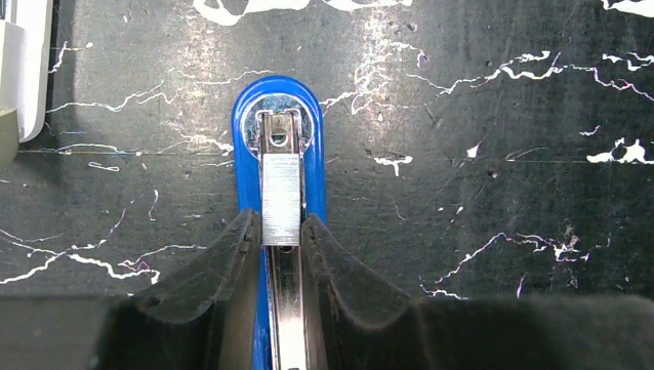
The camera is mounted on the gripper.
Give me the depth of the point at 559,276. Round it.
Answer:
It's roughly 21 cm from the lens.
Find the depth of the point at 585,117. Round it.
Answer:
Around 20 cm.
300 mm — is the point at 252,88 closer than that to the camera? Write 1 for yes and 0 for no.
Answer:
1
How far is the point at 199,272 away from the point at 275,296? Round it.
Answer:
It's about 8 cm.
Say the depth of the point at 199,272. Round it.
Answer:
The camera is 9 cm from the point at 199,272.
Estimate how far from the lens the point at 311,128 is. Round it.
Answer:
Its depth is about 18 cm.
